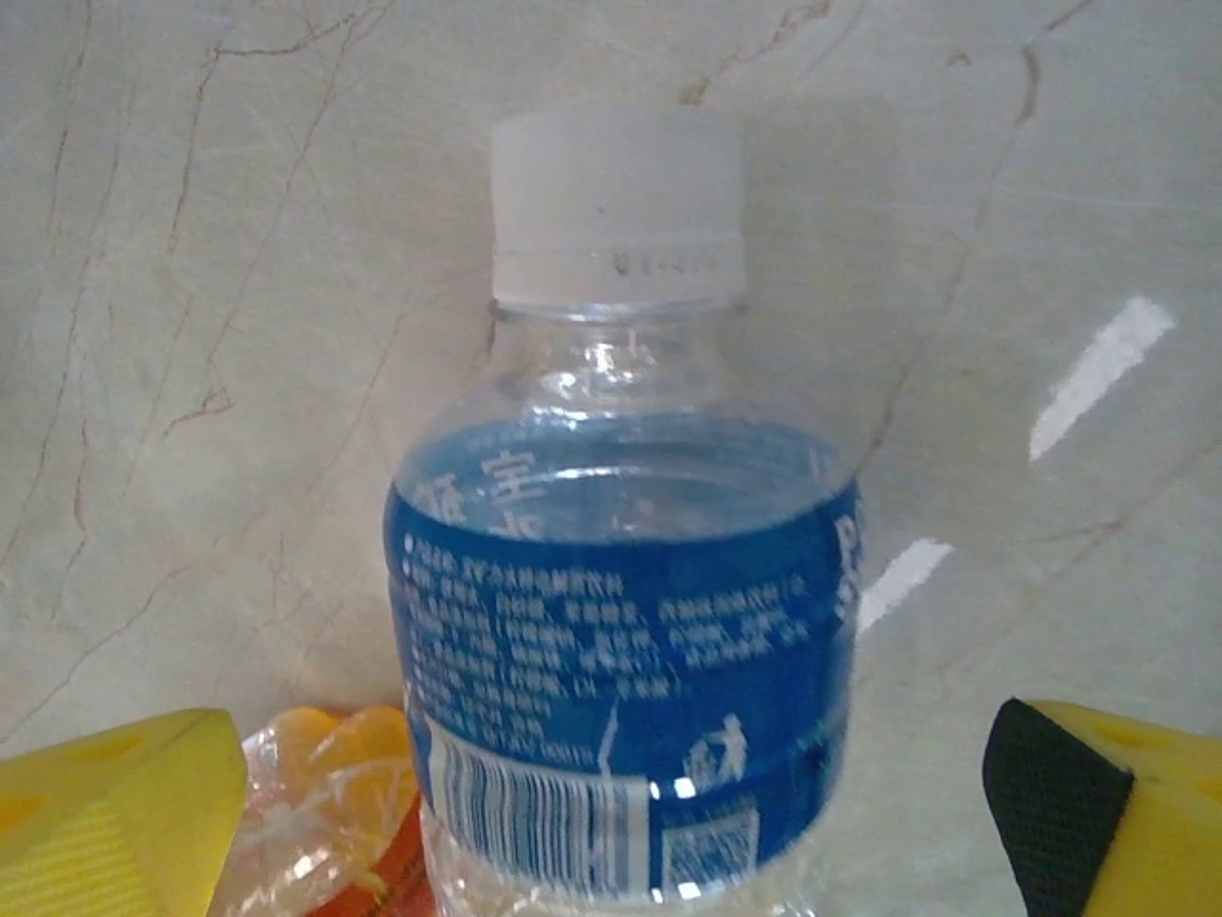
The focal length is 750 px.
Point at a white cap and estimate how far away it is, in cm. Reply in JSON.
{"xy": [617, 201], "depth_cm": 11.9}
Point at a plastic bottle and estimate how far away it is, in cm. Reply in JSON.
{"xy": [625, 543], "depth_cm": 7.7}
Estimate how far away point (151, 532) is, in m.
0.17
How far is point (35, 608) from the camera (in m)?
0.18
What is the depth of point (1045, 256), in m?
0.11
